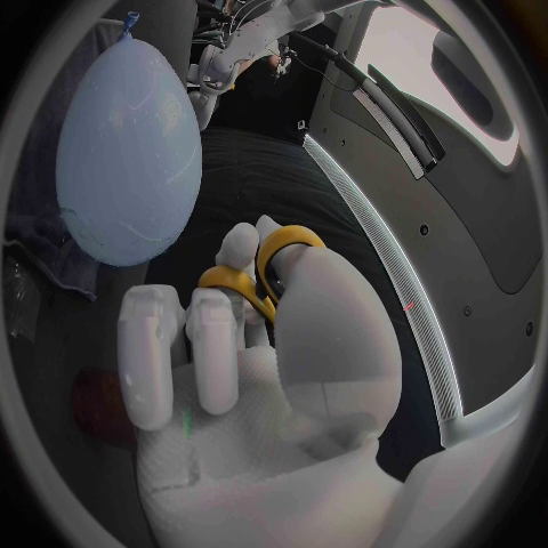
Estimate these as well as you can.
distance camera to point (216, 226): 859 millimetres
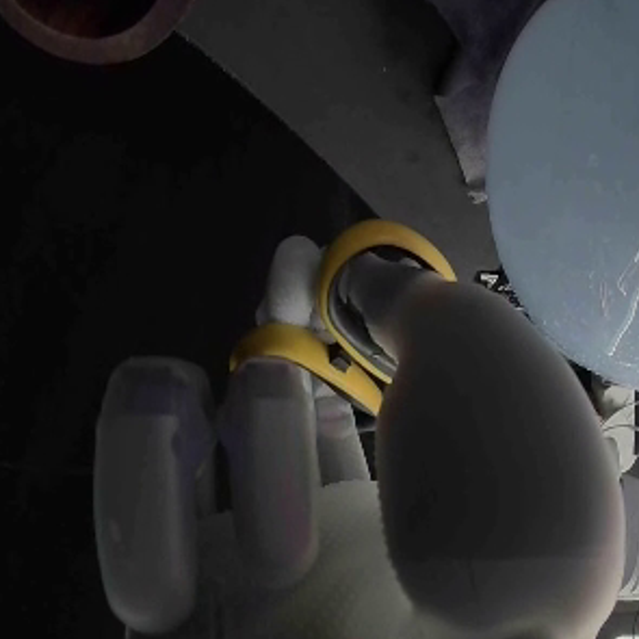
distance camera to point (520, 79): 85 millimetres
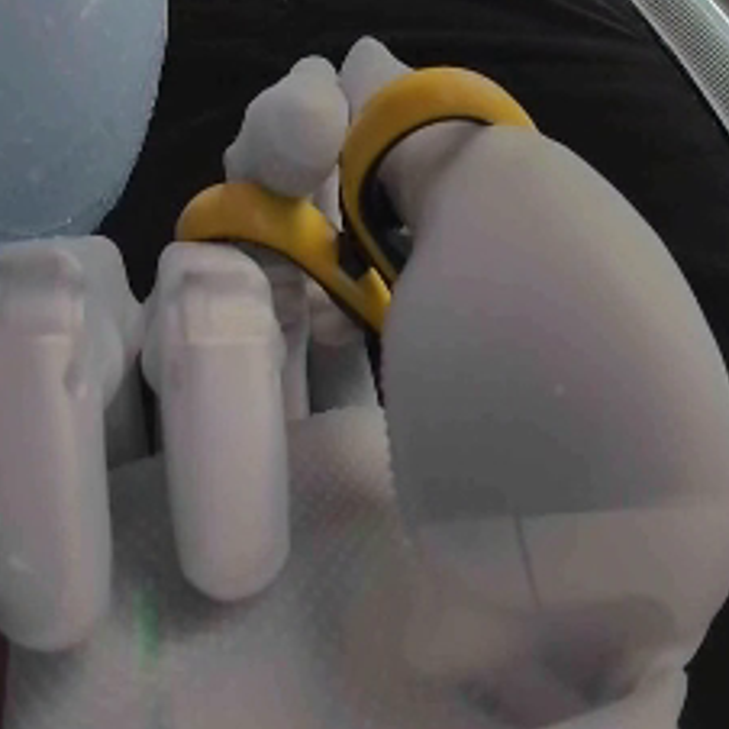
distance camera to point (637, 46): 1020 millimetres
